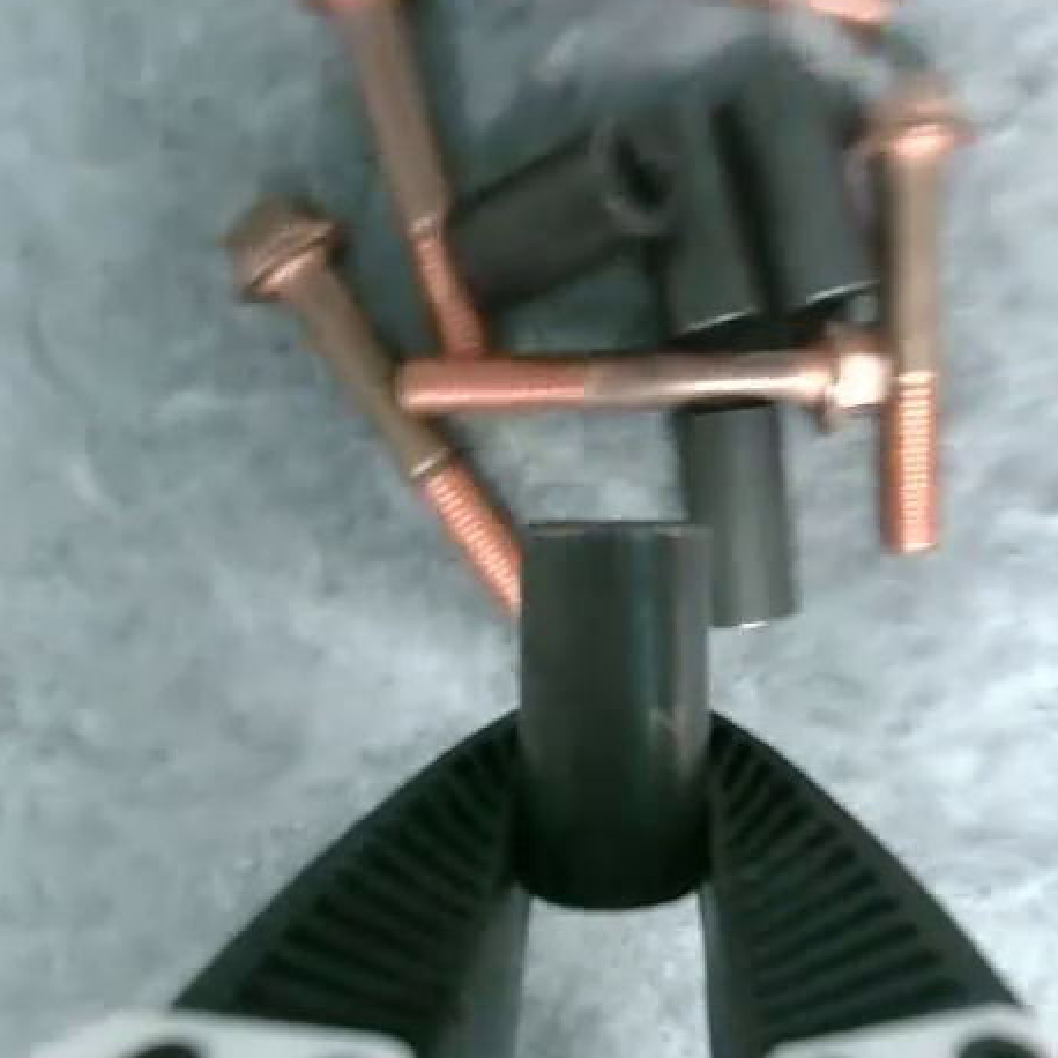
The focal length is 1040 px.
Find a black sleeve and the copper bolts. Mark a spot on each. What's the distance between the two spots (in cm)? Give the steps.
Black sleeve: at (615, 641), depth: about 10.5 cm
Copper bolts: at (638, 386), depth: about 16.3 cm
Difference in the image plane: about 3.3 cm
Depth difference = 16.3 - 10.5 = 5.8 cm
Total distance = sqrt(difference in the image plane^2 + depth difference^2) = sqrt(3.3^2 + 5.8^2) = 6.7 cm
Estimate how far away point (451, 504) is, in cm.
16.7
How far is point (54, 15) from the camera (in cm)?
16.3
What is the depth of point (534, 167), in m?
0.147
